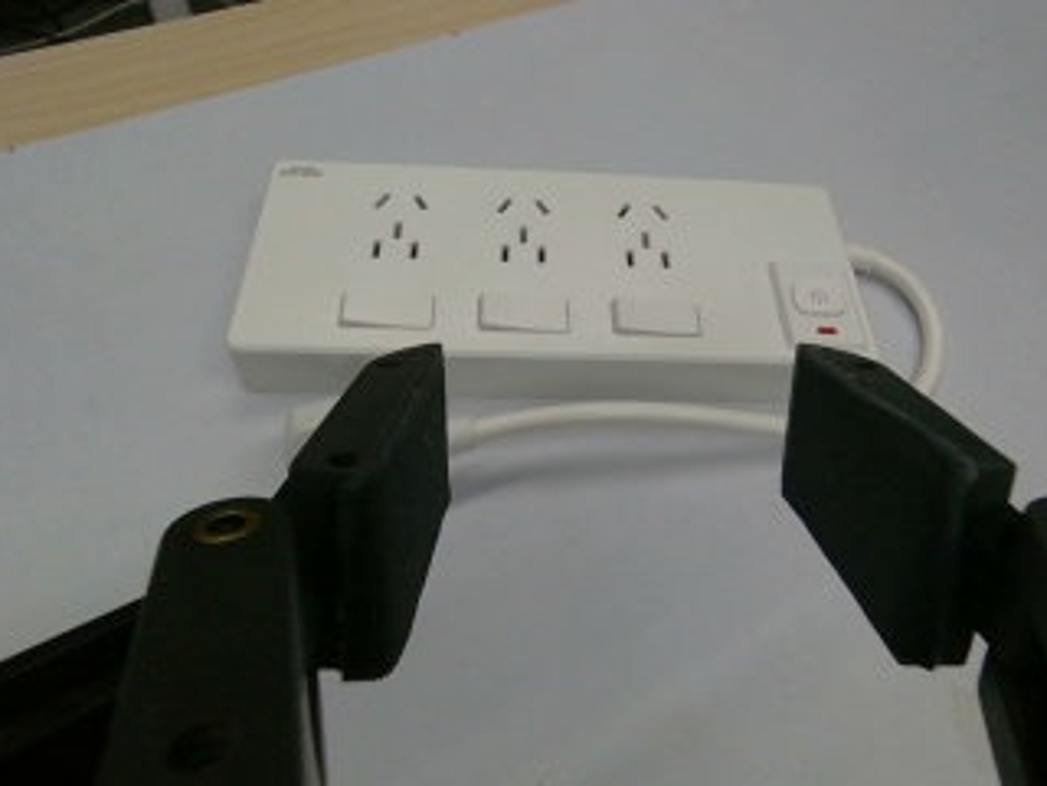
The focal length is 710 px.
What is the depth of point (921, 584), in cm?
8.1
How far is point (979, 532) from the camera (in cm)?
7.7
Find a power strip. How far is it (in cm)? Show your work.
Pixel: (593, 286)
Opposite edges: (246, 273), (857, 300)
Size in the image = √((857 − 246)² + (300 − 273)²) = 612 px
Physical size ≈ 20.8 cm
Distance = focal length × physical size ÷ size in the image = 710 × 20.8 ÷ 612 = 24.1 cm
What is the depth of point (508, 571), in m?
0.215
